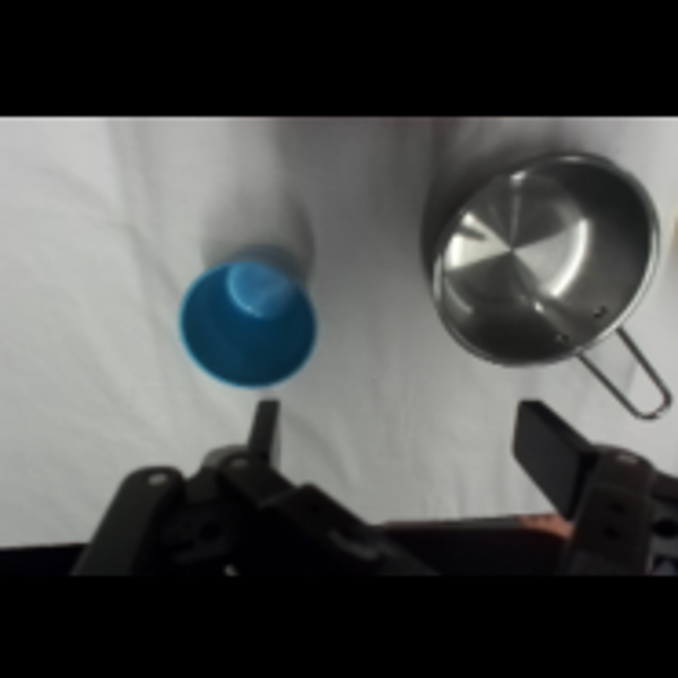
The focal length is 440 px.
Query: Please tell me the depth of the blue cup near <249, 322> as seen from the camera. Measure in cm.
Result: 33 centimeters
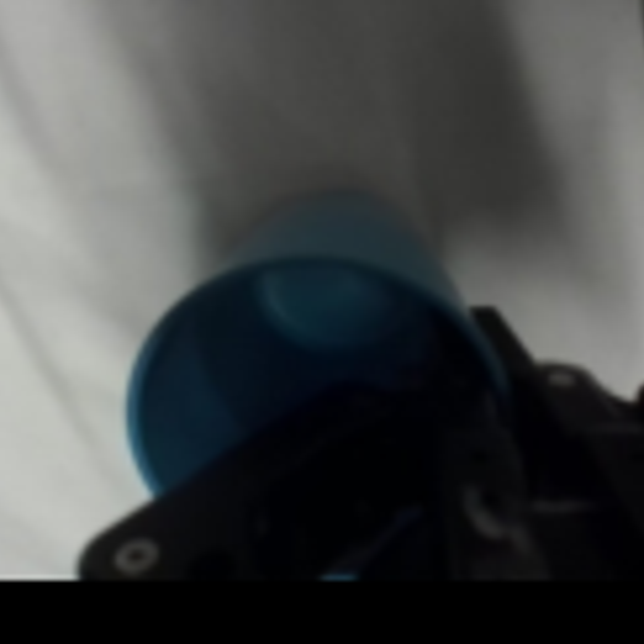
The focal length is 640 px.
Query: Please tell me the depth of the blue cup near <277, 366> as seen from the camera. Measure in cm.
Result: 19 centimeters
